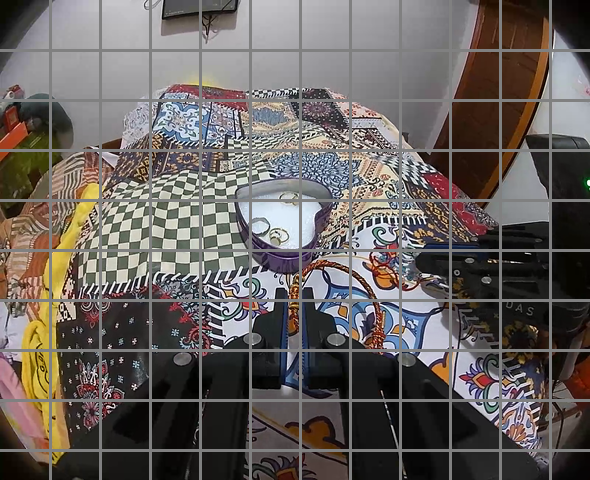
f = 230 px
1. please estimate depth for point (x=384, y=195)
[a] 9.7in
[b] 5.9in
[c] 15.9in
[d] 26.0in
a
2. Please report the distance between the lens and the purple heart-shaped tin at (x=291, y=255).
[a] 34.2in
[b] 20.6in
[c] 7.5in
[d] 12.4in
c
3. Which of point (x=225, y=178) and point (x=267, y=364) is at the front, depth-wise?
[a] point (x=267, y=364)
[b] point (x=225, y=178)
a
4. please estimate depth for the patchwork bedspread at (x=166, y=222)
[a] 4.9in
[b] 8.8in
b
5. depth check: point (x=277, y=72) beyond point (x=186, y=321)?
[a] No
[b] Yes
b
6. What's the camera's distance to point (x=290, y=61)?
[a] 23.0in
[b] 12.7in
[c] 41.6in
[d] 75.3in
c
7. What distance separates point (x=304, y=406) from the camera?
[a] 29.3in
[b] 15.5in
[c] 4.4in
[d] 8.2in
c
